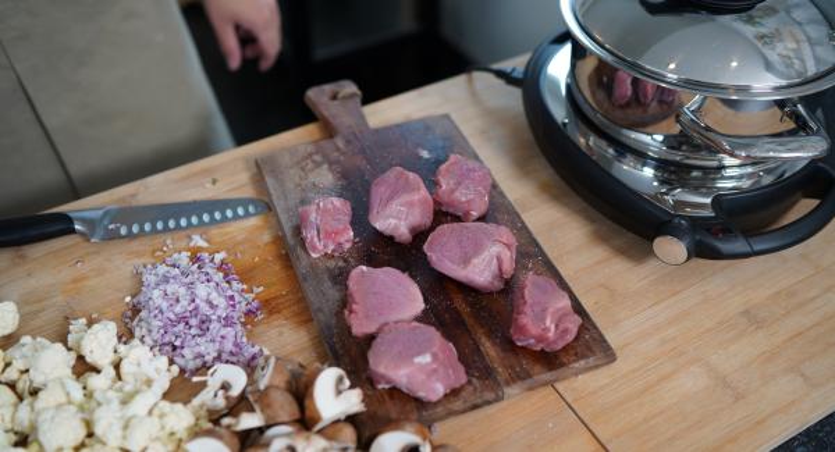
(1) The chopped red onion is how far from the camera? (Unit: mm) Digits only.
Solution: 877
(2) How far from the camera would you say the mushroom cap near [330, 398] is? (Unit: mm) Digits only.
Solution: 789
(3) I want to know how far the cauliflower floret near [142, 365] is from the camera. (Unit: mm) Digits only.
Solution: 839
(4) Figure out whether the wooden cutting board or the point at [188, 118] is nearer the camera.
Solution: wooden cutting board
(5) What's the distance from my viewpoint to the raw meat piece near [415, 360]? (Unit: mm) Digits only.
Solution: 816
